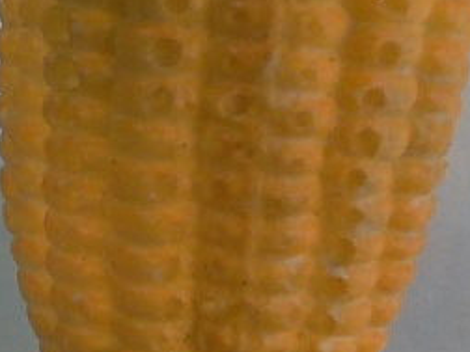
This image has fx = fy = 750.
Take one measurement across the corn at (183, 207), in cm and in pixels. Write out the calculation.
Actual span ≈ 4.1 cm
Endpoints: (6, 199), (427, 219)
Span in pixels = √((427 - 6)² + (219 - 199)²) = 421 px
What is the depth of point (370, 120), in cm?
6.6
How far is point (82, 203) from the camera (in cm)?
6.9
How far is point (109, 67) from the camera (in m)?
0.066
